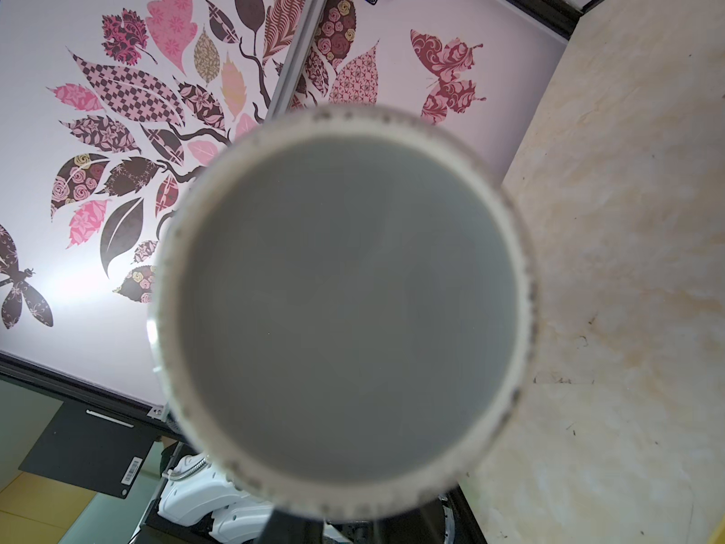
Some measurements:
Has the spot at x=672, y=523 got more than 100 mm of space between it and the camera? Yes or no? yes
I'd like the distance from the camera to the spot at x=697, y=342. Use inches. 9.7 in
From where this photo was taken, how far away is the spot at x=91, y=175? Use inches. 21.6 in
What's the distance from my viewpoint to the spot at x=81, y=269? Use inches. 22.9 in
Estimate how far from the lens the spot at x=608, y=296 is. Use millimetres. 322 mm
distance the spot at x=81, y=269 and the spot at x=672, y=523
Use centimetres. 86.8 cm
